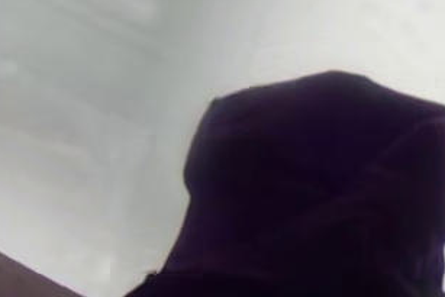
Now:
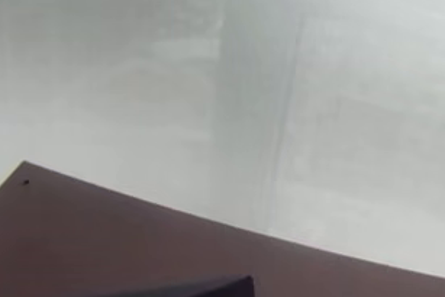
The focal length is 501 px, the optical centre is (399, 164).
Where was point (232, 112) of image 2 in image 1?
[148, 235]
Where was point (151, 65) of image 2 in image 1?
[92, 190]
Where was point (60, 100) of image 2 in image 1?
[13, 193]
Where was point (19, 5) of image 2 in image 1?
out of view
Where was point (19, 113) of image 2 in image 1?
out of view
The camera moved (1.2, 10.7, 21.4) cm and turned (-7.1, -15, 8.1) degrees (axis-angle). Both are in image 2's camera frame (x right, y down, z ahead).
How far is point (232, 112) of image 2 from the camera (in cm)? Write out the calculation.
In image 1: (148, 235)
Lens distortion: too large to triangulate
Estimated depth ≈ 50.2 cm
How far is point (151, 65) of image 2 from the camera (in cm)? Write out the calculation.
In image 1: (92, 190)
Lens distortion: too large to triangulate
Estimated depth ≈ 47.4 cm
